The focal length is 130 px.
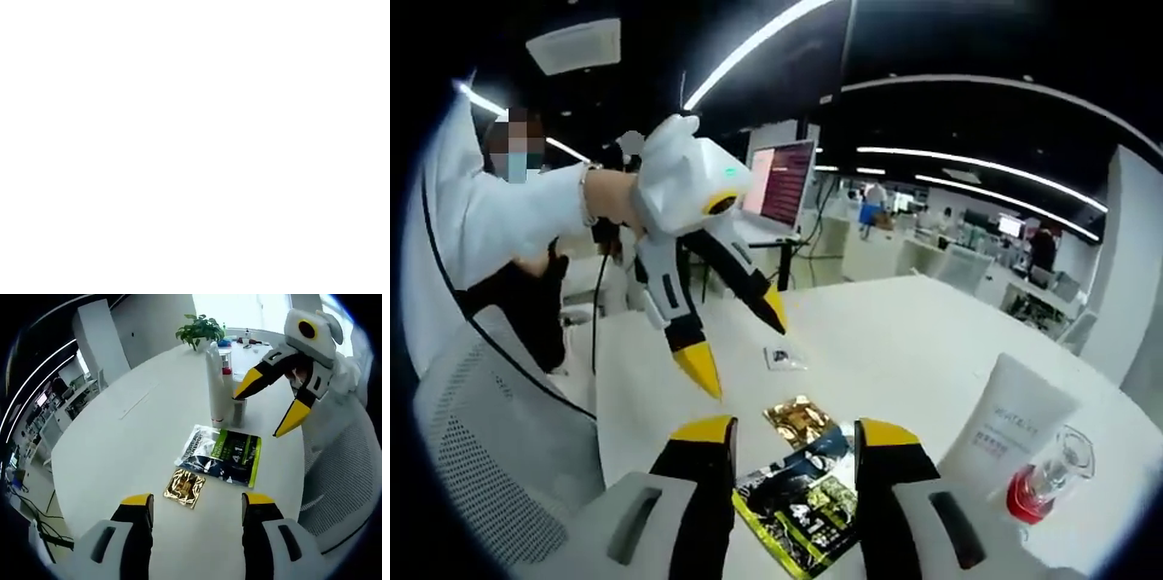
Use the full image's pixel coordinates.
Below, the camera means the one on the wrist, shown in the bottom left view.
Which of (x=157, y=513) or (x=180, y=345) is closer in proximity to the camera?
(x=157, y=513)

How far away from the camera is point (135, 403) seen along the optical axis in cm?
46.0

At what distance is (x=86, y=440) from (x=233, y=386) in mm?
554

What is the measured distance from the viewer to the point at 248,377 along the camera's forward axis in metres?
0.133

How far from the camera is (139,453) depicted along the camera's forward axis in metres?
0.293

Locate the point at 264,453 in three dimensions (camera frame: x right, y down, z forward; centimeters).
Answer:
(14.6, 3.4, 23.3)

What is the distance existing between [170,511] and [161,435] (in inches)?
7.42

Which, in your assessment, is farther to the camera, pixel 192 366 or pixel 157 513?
pixel 192 366

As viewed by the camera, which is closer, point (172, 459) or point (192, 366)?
point (172, 459)

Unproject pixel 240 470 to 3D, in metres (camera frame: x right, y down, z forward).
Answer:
(0.087, 0.063, 0.218)

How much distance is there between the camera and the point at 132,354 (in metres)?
2.625

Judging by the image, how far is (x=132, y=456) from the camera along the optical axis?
290 mm

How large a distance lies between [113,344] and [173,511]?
10.328ft

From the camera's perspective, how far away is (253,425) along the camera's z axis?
286 mm

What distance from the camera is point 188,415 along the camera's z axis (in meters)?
0.349

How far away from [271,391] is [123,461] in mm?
514

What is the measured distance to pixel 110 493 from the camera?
0.231m
